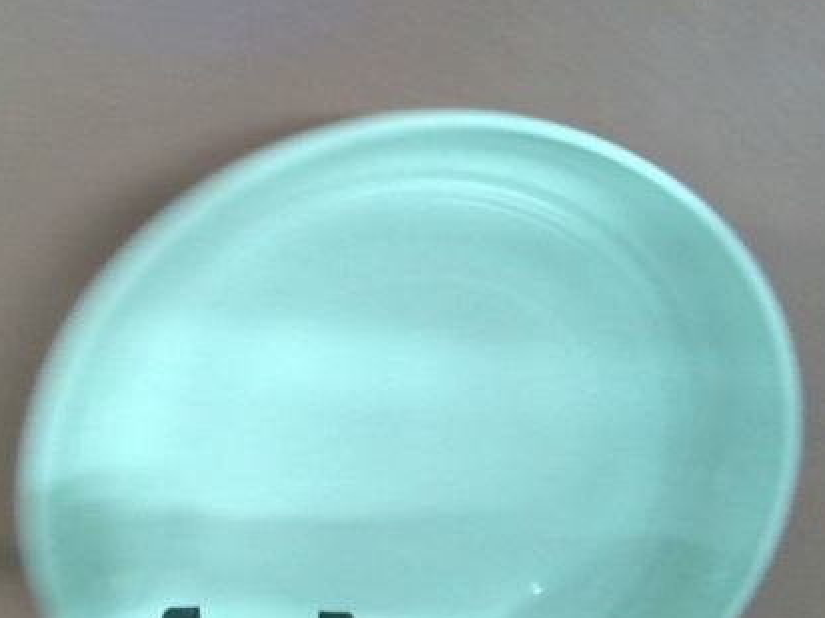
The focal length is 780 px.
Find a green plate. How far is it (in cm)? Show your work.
Location: (443, 375)
Edge pixels: (47, 362), (796, 472)
Size in pixels = √((796 − 47)² + (472 − 362)²) = 757 px
True size ≈ 20.0 cm
Depth = focal length × true size ÷ size in pixels = 780 × 20.0 ÷ 757 = 20.6 cm
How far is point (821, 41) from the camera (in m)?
0.195
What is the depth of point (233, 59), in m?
0.179
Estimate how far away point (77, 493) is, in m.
0.189
